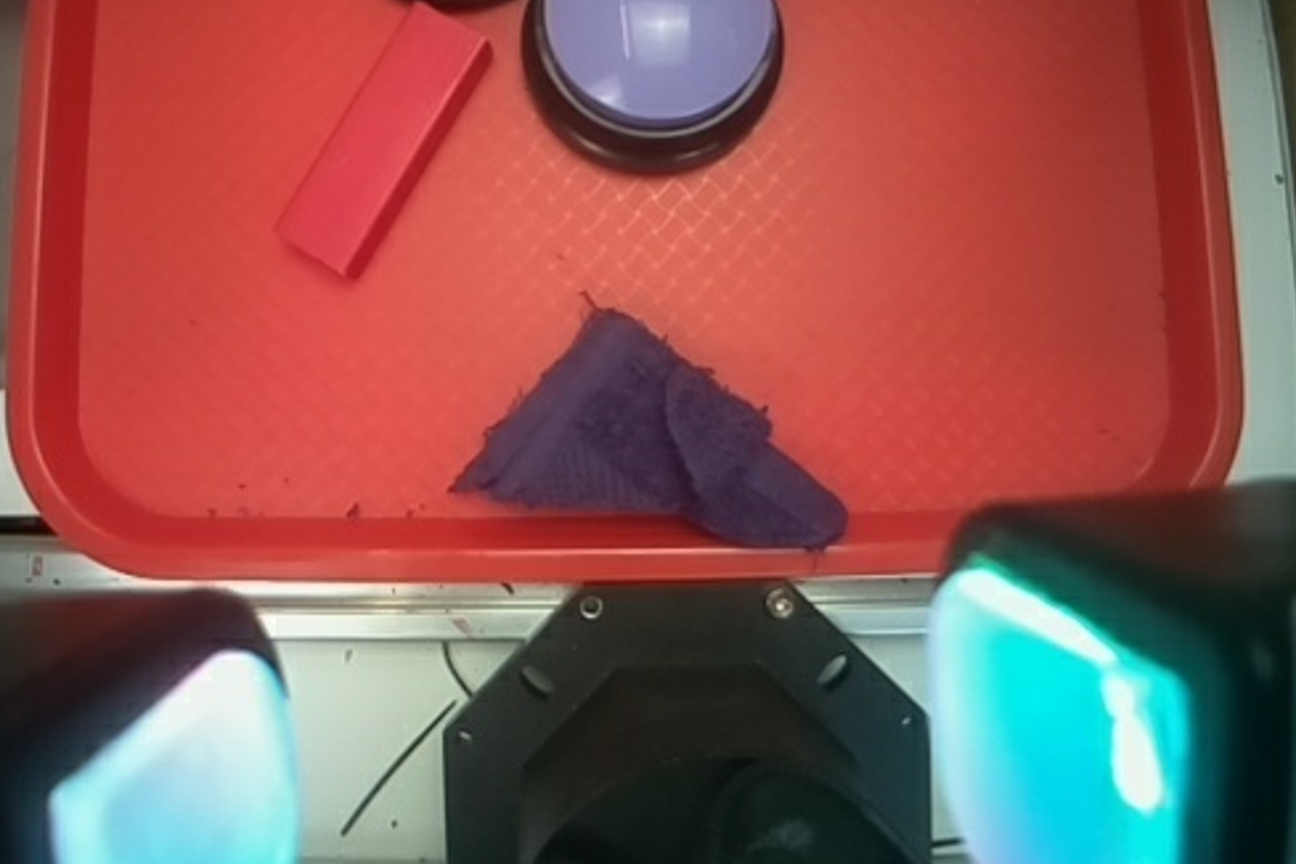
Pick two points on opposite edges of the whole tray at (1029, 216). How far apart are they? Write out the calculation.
Physical size ≈ 42.9 cm
Opposite edges: (19, 147), (1220, 147)
Size in pixels = 1220 - 19 = 1201 px
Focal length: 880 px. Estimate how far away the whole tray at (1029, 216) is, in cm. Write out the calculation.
Distance = focal length · physical size / size in pixels = 880 · 42.9 / 1201 = 31.4 cm
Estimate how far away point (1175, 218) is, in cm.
31.1
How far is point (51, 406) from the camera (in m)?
0.294
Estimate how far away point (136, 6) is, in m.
0.318
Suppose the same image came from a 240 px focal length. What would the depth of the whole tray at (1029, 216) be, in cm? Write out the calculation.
Distance = focal length · physical size / size in pixels = 240 · 42.9 / 1201 = 8.6 cm
